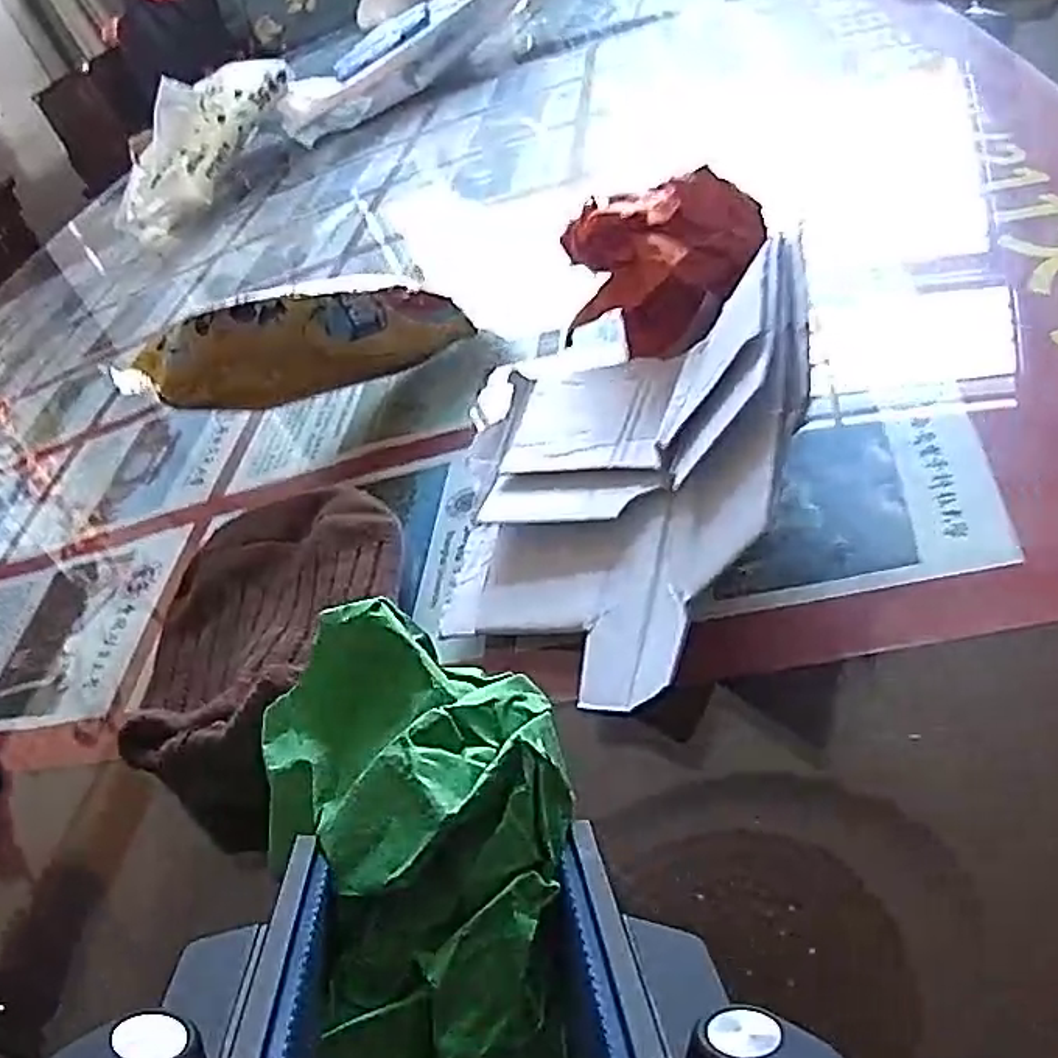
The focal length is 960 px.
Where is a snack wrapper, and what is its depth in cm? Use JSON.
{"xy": [259, 350], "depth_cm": 25.7}
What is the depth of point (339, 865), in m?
0.11
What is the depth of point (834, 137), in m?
0.28
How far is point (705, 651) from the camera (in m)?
0.16
